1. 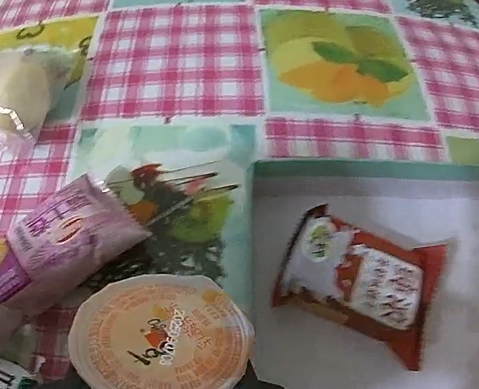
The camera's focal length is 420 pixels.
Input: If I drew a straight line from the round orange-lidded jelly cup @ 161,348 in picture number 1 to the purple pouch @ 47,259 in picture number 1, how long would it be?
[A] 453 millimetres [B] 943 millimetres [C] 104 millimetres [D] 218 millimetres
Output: C
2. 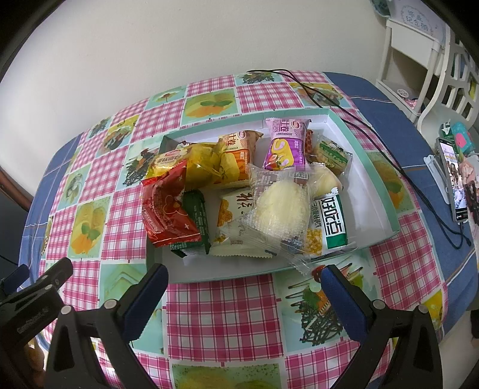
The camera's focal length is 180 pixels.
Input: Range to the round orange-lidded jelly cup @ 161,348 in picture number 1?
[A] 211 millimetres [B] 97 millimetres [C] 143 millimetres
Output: B
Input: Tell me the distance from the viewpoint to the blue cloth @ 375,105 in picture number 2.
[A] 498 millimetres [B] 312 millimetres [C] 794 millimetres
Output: B
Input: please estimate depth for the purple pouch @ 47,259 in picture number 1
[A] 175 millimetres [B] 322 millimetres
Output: A
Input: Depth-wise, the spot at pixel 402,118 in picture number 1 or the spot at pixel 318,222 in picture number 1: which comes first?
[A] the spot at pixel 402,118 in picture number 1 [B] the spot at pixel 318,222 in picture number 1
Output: B
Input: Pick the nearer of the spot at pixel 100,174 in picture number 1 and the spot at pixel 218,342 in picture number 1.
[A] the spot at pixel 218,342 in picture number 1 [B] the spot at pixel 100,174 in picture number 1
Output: A
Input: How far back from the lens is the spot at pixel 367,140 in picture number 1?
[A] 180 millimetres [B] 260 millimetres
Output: B
